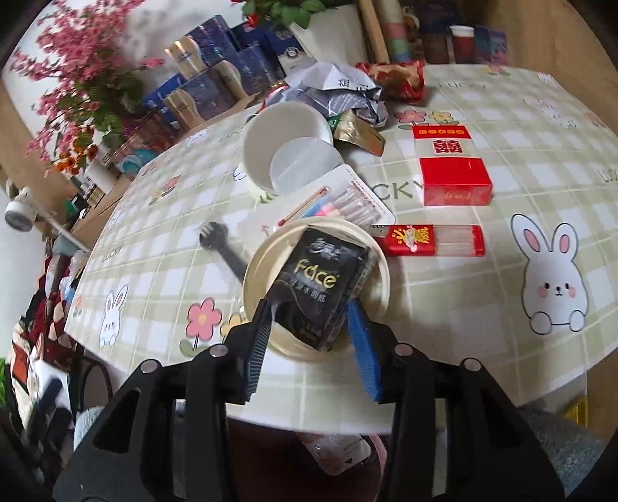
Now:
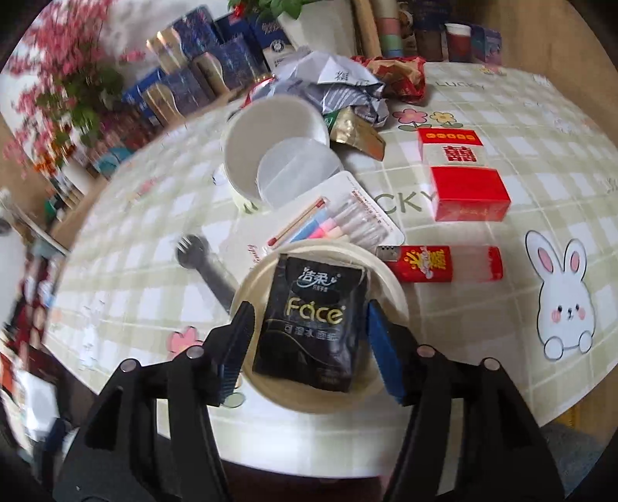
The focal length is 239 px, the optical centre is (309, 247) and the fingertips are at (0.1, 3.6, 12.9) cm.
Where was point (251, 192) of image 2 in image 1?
[266, 184]
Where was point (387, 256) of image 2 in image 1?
[377, 233]
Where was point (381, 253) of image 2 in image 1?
[372, 230]
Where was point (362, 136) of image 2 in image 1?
[362, 135]
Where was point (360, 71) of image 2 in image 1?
[361, 77]
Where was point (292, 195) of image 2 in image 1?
[299, 185]
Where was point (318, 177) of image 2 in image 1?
[322, 170]
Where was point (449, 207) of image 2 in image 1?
[434, 191]
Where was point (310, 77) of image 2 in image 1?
[316, 85]
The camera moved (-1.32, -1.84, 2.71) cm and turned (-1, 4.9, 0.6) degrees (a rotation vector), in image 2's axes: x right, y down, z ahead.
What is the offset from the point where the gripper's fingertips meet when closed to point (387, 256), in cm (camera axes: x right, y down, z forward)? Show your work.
In image 1: (377, 233)
Lens distortion: small
With the camera's turn undone = (377, 233) rotated by (1, -4.9, -0.6) degrees = (355, 229)
Parallax in x = 355 - 387 = -32 px
Pixels from centre = 355 - 309 = 46 px
Depth = (focal length * move right - pixels from centre * move ahead) / parallax = (239 * (-1.32) - 46 * 2.71) / (-32) = (-315.48 - 124.66) / (-32) = -440.14 / (-32) = 13.8 cm
Right of the camera: about 4.7 cm
Down from the camera: about 0.6 cm
From the fingertips = (right, down, depth) - fingertips = (4.7, 0.6, 13.8) - (0.1, 3.6, 12.9) = (4.6, -3.0, 0.9) cm
Would closing now pinch that exact spot? no
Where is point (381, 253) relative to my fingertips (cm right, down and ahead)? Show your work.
In image 1: (372, 230)
Lens distortion: small
With the camera's turn undone = (372, 230) rotated by (1, -4.9, -0.6) degrees = (350, 226)
Parallax in x = 350 - 381 = -31 px
Pixels from centre = 350 - 309 = 41 px
Depth = (focal length * move right - pixels from centre * move ahead) / parallax = (239 * (-1.32) - 41 * 2.71) / (-31) = (-315.48 - 111.11) / (-31) = -426.59 / (-31) = 13.8 cm
Right of the camera: about 4.3 cm
Down from the camera: about 0.4 cm
From the fingertips = (right, down, depth) - fingertips = (4.3, 0.4, 13.8) - (0.1, 3.6, 12.9) = (4.2, -3.2, 0.9) cm
Would closing now pinch that exact spot? no
